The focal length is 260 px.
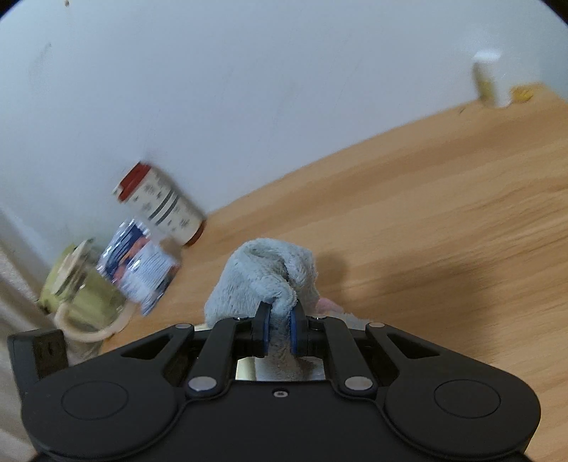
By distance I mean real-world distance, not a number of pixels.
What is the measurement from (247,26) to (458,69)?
0.959 ft

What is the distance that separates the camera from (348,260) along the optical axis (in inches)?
10.22

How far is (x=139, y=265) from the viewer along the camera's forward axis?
1.466 ft

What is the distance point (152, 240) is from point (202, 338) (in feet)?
1.404

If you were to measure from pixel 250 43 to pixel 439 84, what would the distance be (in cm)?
26.7

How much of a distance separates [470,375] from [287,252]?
0.108m

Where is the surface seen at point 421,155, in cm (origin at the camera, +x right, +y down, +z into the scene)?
(17.4, -10.8, 27.0)

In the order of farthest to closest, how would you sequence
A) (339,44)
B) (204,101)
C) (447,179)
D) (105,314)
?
(105,314)
(204,101)
(339,44)
(447,179)

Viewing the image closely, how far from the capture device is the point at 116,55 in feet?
0.962

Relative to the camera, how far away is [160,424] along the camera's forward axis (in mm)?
40

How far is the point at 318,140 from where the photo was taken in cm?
39.6

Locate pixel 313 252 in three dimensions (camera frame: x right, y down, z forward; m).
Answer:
(0.041, 0.008, 0.296)

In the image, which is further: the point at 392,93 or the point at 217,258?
the point at 217,258

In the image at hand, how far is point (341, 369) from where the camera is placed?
62 mm

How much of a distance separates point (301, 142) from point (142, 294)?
0.401 meters

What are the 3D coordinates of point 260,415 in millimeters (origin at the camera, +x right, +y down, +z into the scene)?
(-4, 35, 47)

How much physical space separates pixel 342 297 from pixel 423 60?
322 millimetres

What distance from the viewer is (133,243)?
447 millimetres

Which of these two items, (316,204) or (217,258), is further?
(217,258)

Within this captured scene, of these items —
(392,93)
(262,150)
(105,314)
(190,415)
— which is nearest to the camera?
(190,415)

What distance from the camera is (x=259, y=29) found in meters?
0.263

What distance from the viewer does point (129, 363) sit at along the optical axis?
5.9 centimetres

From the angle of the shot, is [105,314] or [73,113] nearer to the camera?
[73,113]
